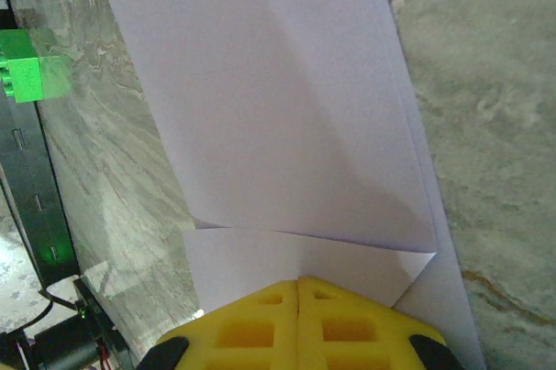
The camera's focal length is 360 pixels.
How far in front of the tool tip does the green block sit along the gripper's pointing direction, ignoring sideways offset?

The green block is 20.4 centimeters ahead.

Is the green block left or right of the gripper, and by how much?

20.6 centimeters left, approximately.

What up/down adjustment of the end effector, in its own frame, centers it on the green block?

2.7 centimeters up in the wrist view.

